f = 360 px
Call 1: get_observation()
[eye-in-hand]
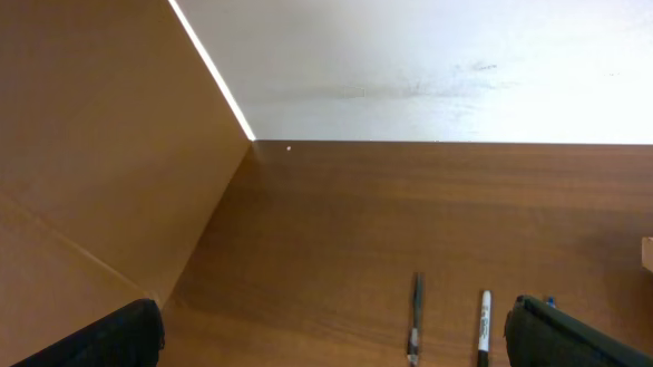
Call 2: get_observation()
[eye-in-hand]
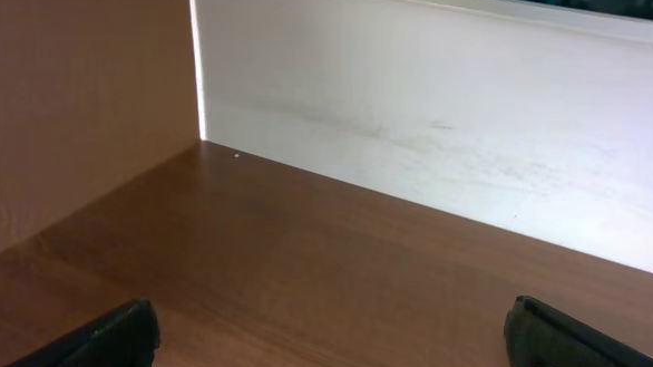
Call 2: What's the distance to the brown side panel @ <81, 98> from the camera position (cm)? Roughly 55.6 cm
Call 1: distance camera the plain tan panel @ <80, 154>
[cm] Roughly 50.9 cm
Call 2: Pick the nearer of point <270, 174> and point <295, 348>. Point <295, 348>
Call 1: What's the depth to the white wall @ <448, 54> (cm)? Roughly 58.9 cm
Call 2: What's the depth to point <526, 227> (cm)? Roughly 68.4 cm
